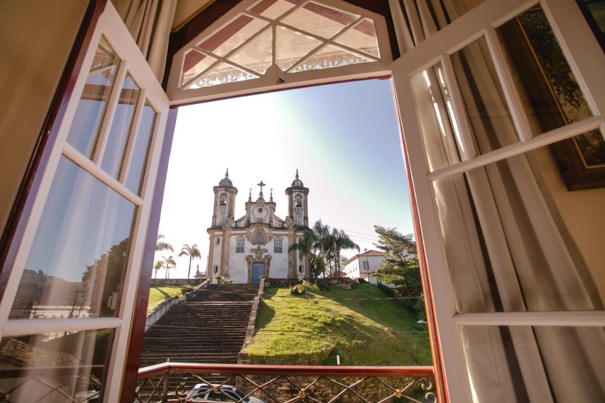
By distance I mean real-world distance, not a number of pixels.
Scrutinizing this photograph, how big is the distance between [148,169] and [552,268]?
1.61m

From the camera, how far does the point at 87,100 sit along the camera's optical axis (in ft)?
3.38

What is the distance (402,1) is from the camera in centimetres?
152

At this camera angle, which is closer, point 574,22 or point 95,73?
point 574,22

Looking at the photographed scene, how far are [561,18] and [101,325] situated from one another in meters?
1.78

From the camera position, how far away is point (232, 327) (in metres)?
11.0

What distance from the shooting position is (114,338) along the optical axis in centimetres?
106

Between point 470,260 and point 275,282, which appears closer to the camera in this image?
point 470,260

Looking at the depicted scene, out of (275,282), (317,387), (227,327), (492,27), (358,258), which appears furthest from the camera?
(358,258)

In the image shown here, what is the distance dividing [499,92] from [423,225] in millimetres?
551

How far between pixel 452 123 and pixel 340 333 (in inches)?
421

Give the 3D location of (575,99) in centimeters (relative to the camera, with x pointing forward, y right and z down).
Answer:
(87, 82, -31)

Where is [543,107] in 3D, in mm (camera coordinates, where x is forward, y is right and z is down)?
(962, 808, -316)

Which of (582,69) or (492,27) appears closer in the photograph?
(582,69)

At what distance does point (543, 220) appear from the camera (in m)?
0.90

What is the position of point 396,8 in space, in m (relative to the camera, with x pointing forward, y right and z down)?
(1.51, 0.49, -1.02)

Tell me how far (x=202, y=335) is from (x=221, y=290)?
6797mm

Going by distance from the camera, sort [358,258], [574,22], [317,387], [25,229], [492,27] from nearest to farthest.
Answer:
[25,229], [574,22], [492,27], [317,387], [358,258]

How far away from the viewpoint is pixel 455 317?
2.86 ft

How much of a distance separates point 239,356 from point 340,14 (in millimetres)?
8915

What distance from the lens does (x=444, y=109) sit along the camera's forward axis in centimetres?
116

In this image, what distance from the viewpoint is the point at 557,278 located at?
0.84 meters

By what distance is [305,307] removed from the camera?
514 inches
